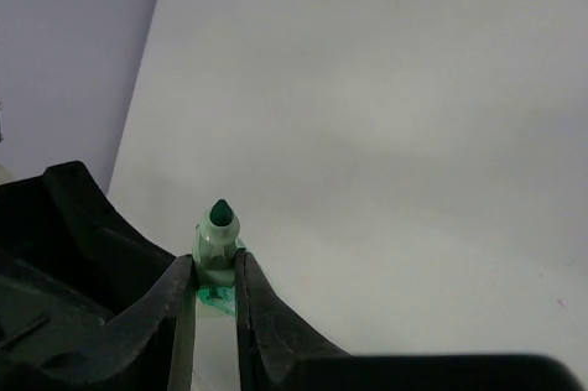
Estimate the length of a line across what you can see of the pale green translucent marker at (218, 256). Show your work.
Real size ≈ 1.1 cm
Opposite edges: (193, 253), (233, 258)
Apparent size = √((233 - 193)² + (258 - 253)²) = 40 px
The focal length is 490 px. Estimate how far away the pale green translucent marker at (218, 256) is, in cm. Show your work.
Depth = focal length · real size / apparent size = 490 · 1.1 / 40 = 13.5 cm
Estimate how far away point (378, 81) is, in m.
0.357
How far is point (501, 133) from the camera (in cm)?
27.2
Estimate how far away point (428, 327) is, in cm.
28.7
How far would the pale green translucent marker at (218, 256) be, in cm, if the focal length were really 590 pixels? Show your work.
Depth = focal length · real size / apparent size = 590 · 1.1 / 40 = 16.2 cm
